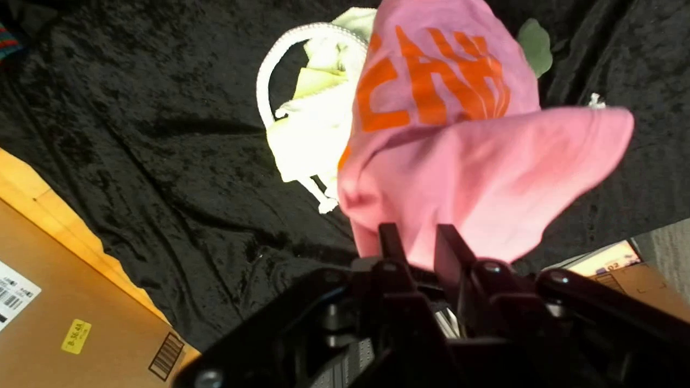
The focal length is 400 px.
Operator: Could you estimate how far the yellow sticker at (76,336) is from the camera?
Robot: about 22.8 inches
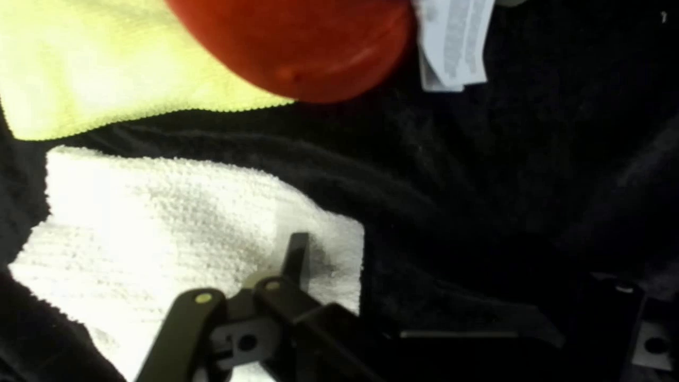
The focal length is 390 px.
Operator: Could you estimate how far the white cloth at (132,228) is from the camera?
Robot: about 6.2 inches
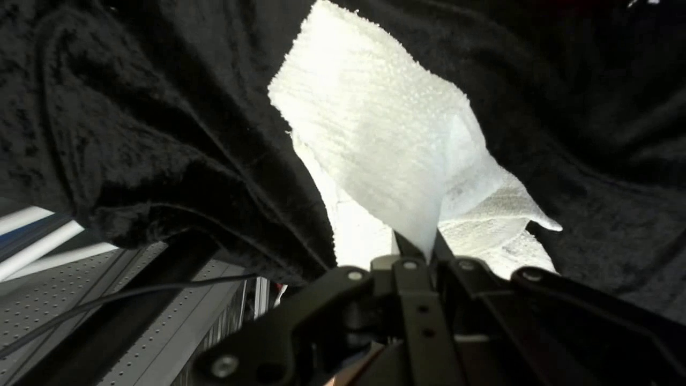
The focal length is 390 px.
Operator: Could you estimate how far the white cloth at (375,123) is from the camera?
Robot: about 6.4 inches
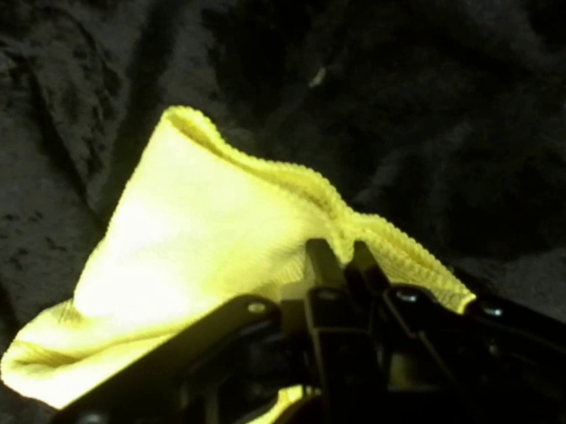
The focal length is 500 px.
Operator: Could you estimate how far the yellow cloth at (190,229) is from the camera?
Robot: about 6.3 inches
